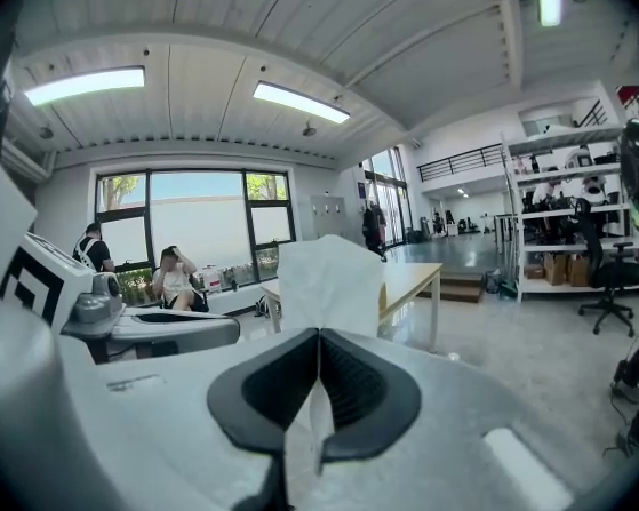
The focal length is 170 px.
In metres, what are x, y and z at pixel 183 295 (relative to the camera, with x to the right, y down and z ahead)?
(-1.424, 0.441, 1.539)

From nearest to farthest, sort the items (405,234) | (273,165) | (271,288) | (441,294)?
(271,288), (441,294), (273,165), (405,234)

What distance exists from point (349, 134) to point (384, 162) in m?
2.83

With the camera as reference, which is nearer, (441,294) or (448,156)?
(441,294)

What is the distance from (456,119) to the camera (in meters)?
1.69

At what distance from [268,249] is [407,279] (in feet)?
8.74

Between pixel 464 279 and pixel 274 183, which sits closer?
pixel 464 279

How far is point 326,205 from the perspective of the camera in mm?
3074

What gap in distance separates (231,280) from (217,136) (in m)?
2.32

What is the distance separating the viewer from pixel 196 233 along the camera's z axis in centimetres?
240.2

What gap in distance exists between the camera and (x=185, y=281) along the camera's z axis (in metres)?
1.70

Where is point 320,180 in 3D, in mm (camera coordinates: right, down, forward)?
(23, -1635, 3535)

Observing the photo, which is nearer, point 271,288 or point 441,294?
point 271,288

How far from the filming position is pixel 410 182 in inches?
176.94

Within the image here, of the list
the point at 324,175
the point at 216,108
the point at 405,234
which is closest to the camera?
the point at 216,108

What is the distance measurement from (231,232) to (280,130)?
184.9 cm

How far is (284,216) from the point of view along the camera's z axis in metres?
3.31

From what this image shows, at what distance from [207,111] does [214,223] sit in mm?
1671

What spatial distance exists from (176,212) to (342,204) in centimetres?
294.0

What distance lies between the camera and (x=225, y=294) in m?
2.54

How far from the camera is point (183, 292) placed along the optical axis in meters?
1.58

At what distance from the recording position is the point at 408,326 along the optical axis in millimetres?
1645

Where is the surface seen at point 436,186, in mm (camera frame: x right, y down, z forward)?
(3215, -1846, 3996)
